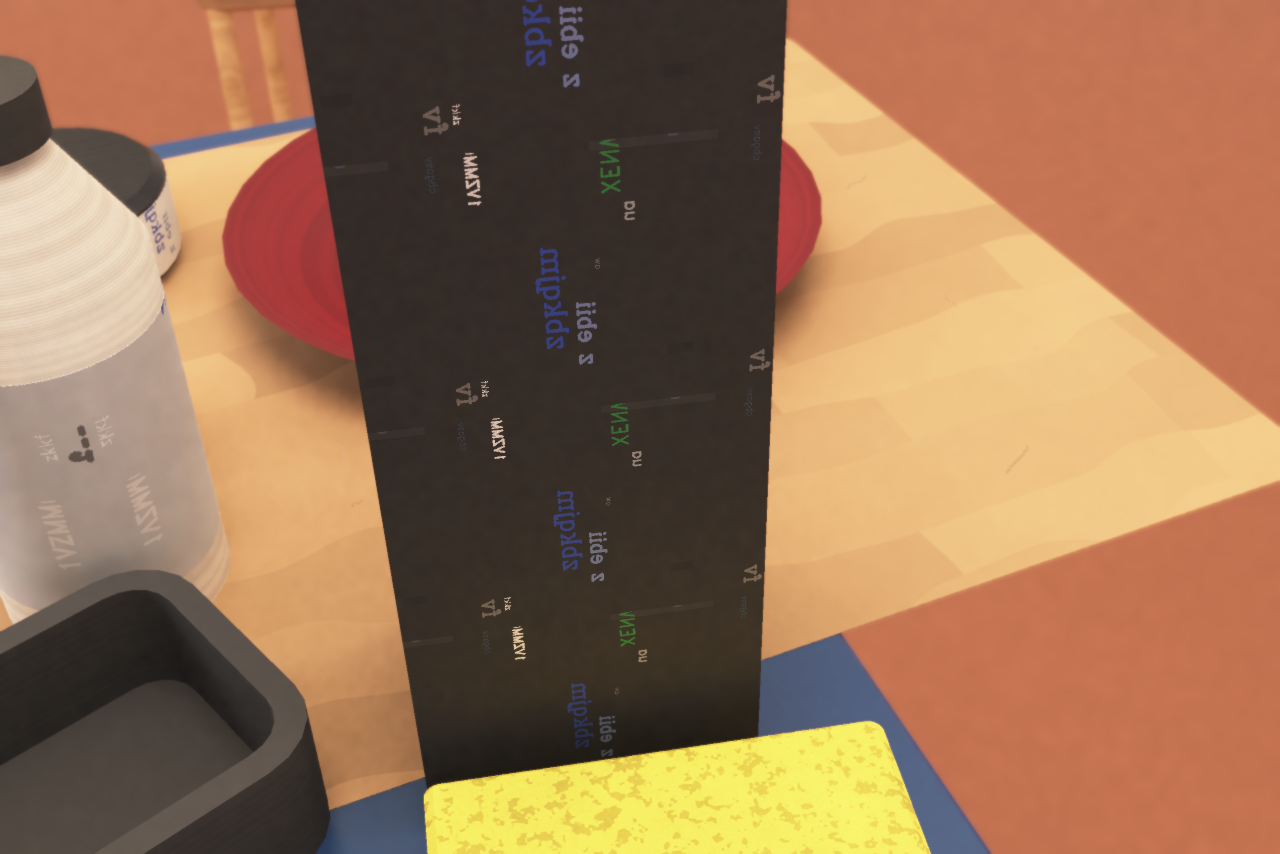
Report the depth value at the spot at column 208, row 230. (Unit: centimeters)
Approximately 55.7 cm

How long would a straight line from the spot at column 97, row 399 to the spot at column 124, row 503 be? (Unit: centimeters)
Approximately 3.1 cm

How far is the spot at column 6, row 802 located from the spot at column 208, row 230? (Unit: centimeters)
Approximately 26.0 cm

